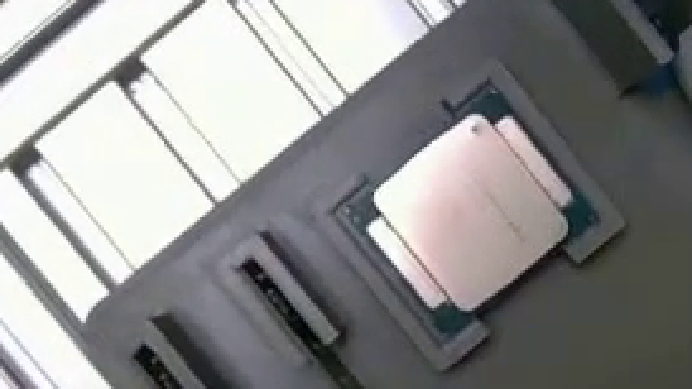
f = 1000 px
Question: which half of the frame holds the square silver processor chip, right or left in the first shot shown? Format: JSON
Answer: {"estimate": "right"}

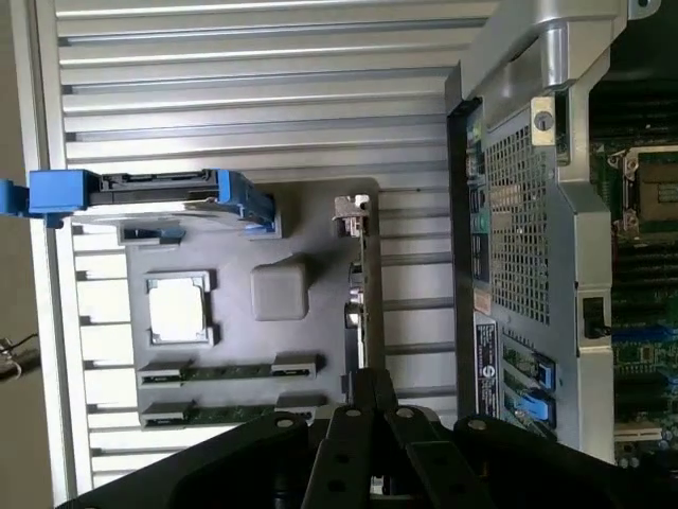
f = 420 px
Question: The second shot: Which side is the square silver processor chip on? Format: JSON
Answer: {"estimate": "left"}

